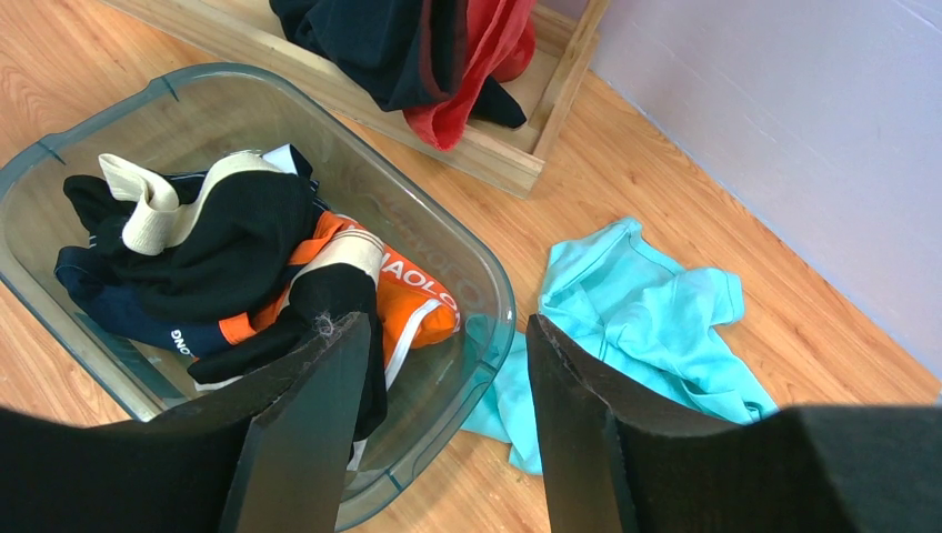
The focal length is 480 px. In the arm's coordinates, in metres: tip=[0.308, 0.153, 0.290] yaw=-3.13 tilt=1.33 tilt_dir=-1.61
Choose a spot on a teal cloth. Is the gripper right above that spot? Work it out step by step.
Teal cloth: pixel (639, 308)
Going straight down, the gripper lands at: (391, 433)
Error right in the picture ≈ 0.213 m
Error up in the picture ≈ 0.108 m
Picture right, in the arm's axes = (cos(yaw), sin(yaw)) = (cos(-3.13), sin(-3.13)) = (-1.000, -0.012)
Picture up, in the arm's axes = (-sin(yaw), cos(yaw)) = (0.012, -1.000)
Move = error right * picture right + error up * picture up = 0.213 * (-1.000, -0.012) + 0.108 * (0.012, -1.000) = (-0.212, -0.111) m
Goal = tip + move = (0.308, 0.153) + (-0.212, -0.111) = (0.096, 0.042) m
Distance to move = sqrt((-0.212)^2 + (-0.111)^2) = 0.239 m
Lined up (within 0.02 m)? 0.239 >= 0.02, so no
